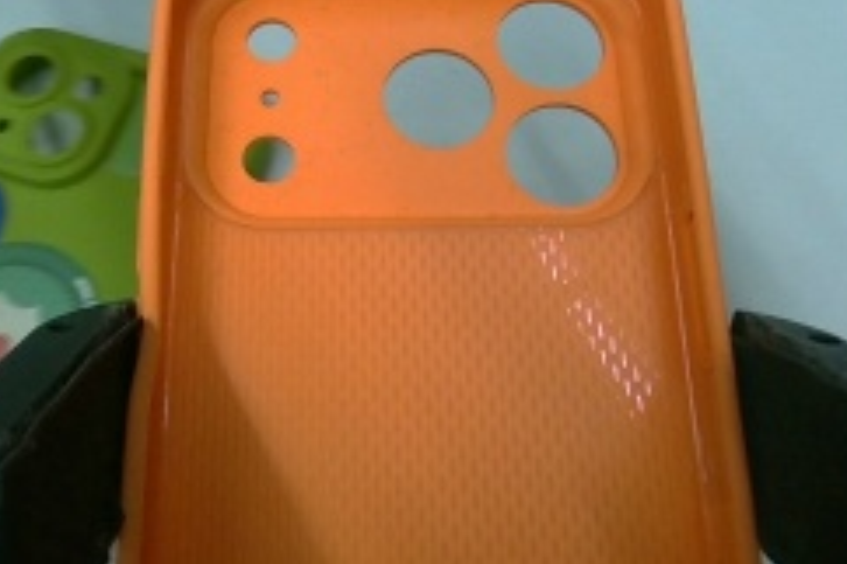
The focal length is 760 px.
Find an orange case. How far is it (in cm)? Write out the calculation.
Location: (439, 530)
Endpoints: (140, 307), (721, 310)
Span in pixels = √((721 − 140)² + (310 − 307)²) = 581 px
Actual span ≈ 6.7 cm
Depth = focal length × actual span / span in pixels = 760 × 6.7 / 581 = 8.8 cm
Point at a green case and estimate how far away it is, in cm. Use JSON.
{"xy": [5, 246], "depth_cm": 17.1}
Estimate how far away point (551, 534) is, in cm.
8.6
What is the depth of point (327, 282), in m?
0.094
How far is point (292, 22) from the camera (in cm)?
10.4
